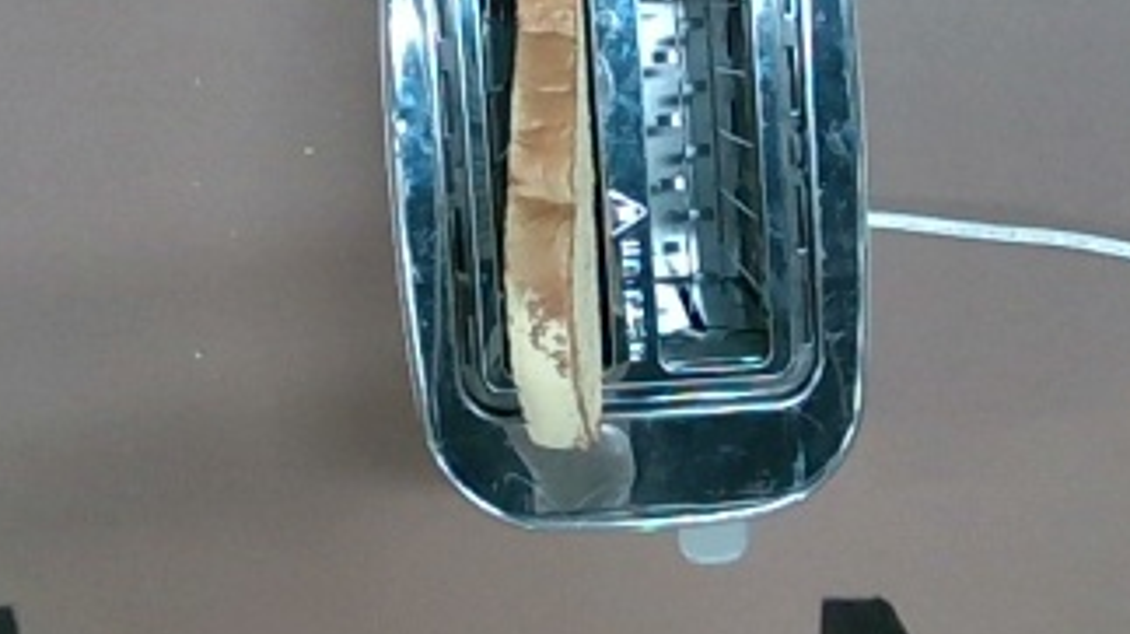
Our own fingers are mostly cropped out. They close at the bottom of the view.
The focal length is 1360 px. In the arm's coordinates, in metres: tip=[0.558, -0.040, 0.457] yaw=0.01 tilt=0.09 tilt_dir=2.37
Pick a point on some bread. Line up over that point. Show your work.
Bread: pixel (554, 320)
Where the gripper would land: (510, 319)
Offset right in the image ≈ 0.012 m
Offset up in the image ≈ 0.000 m
Image right, in the arm's axes = (cos(yaw), sin(yaw)) = (cos(0.01), sin(0.01)) = (1.000, 0.010)
Image up, in the arm's axes = (-sin(yaw), cos(yaw)) = (-0.010, 1.000)
Move = offset right × image right + offset up × image up = 0.012 × (1.000, 0.010) + 0.000 × (-0.010, 1.000) = (0.012, 0.000) m
Target = tip + move = (0.558, -0.040) + (0.012, 0.000) = (0.570, -0.040) m
Distance to move = √(0.012² + 0.000²) = 0.012 m
Lined up to begin with (within 0.02 m)? 0.012 < 0.02, so yes
